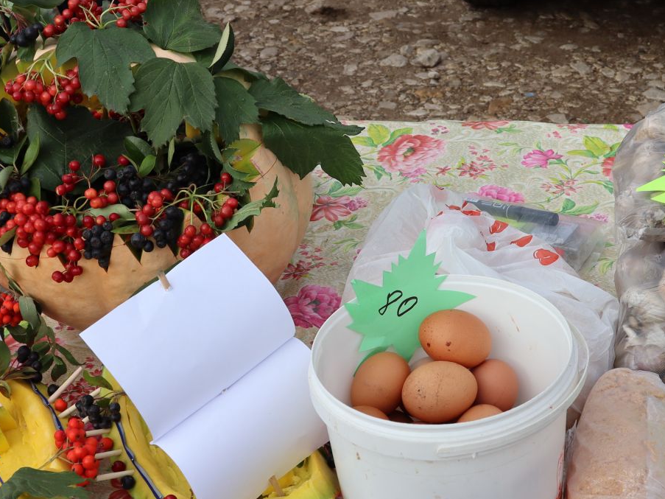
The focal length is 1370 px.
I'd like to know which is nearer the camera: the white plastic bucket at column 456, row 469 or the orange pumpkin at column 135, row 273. Should be the white plastic bucket.
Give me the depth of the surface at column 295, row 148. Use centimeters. Its depth is about 144.3 centimeters.
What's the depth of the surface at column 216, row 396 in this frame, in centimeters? I'd say 122.2 centimeters.
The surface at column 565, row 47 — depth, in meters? 3.679 meters or so.
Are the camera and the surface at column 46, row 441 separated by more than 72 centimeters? yes
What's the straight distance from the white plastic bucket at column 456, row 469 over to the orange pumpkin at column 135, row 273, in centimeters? It's about 41.8 centimeters.
